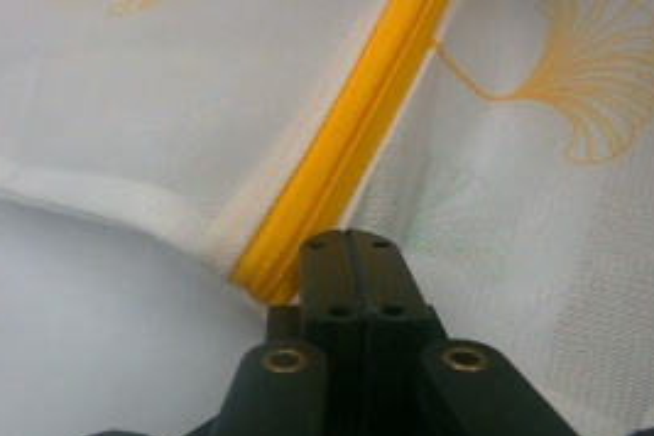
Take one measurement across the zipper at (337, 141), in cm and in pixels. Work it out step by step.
Real size ≈ 1.3 cm
Edges: (318, 130), (371, 161)
Size in the image = √((371 - 318)² + (161 - 130)²) = 61 px
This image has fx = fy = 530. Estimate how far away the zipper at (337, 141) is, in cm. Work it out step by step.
Distance = focal length · real size / size in the image = 530 · 1.3 / 61 = 11.3 cm
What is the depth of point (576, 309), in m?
0.105
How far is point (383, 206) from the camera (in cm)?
11.2
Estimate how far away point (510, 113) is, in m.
0.128
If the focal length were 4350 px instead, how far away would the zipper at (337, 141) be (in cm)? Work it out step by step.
Distance = focal length · real size / size in the image = 4350 · 1.3 / 61 = 92.7 cm
